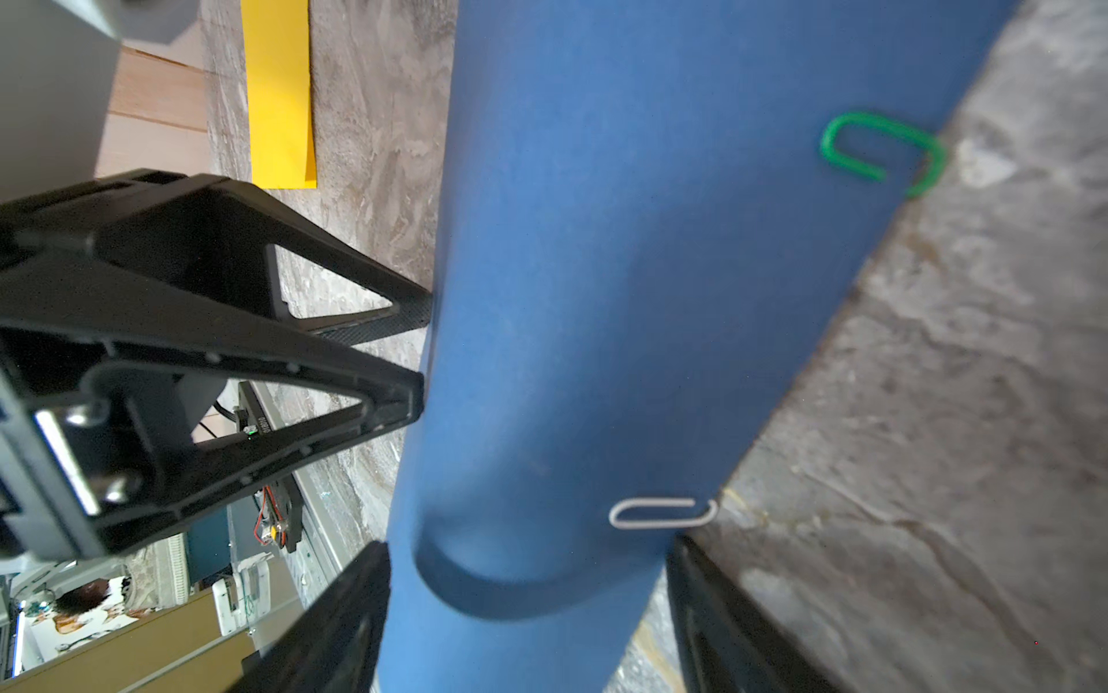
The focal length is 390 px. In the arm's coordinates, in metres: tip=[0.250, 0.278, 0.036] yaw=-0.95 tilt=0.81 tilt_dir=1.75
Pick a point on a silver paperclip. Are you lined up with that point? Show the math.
Silver paperclip: at (663, 515)
Spot straight below the gripper: (597, 514)
Error right in the image ≈ 0.023 m
Error up in the image ≈ 0.011 m
Image right, in the arm's axes = (cos(yaw), sin(yaw)) = (cos(-0.95), sin(-0.95)) = (0.582, -0.813)
Image up, in the arm's axes = (-sin(yaw), cos(yaw)) = (0.813, 0.582)
Move = error right × image right + error up × image up = 0.023 × (0.582, -0.813) + 0.011 × (0.813, 0.582) = (0.022, -0.012) m
Target = tip + move = (0.250, 0.278) + (0.022, -0.012) = (0.272, 0.266) m
Length of the move = √(0.022² + (-0.012)²) = 0.025 m
Lined up (within 0.02 m)? 0.025 ≥ 0.02, so no
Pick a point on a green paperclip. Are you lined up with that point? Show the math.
Green paperclip: at (881, 150)
Spot straight below the gripper: (597, 514)
Error right in the image ≈ 0.055 m
Error up in the image ≈ 0.082 m
Image right, in the arm's axes = (cos(yaw), sin(yaw)) = (cos(-0.95), sin(-0.95)) = (0.582, -0.813)
Image up, in the arm's axes = (-sin(yaw), cos(yaw)) = (0.813, 0.582)
Move = error right × image right + error up × image up = 0.055 × (0.582, -0.813) + 0.082 × (0.813, 0.582) = (0.099, 0.003) m
Target = tip + move = (0.250, 0.278) + (0.099, 0.003) = (0.349, 0.281) m
Length of the move = √(0.099² + 0.003²) = 0.099 m
Lined up (within 0.02 m)? 0.099 ≥ 0.02, so no
